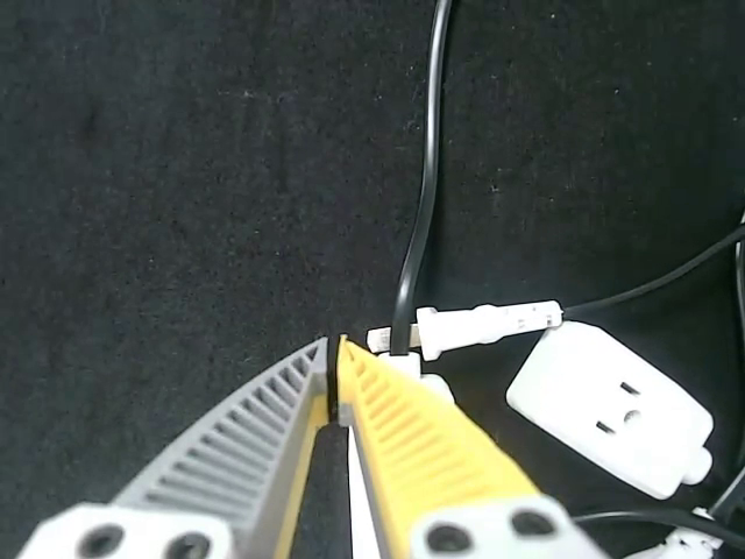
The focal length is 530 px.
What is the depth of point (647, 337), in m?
0.158
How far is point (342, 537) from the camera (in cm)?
15.6
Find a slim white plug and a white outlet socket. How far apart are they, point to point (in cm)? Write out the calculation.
Slim white plug: at (488, 323), depth ≈ 14.2 cm
White outlet socket: at (611, 420), depth ≈ 13.5 cm
Difference across the image ≈ 3.8 cm
Depth difference = 14.2 − 13.5 = 0.7 cm
Total distance = √(difference across the image² + depth difference²) = √(3.8² + 0.7²) = 3.9 cm
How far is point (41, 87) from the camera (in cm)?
16.9
